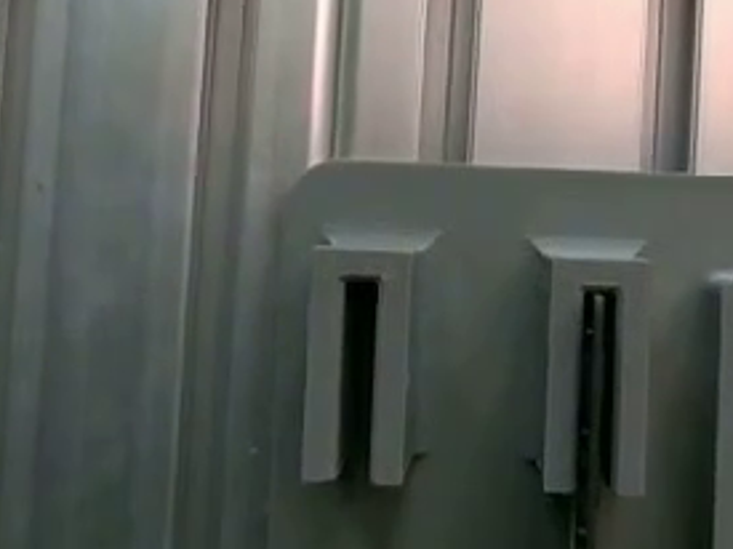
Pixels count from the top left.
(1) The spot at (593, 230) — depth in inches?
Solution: 7
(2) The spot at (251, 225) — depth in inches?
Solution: 8
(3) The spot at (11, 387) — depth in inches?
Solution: 8
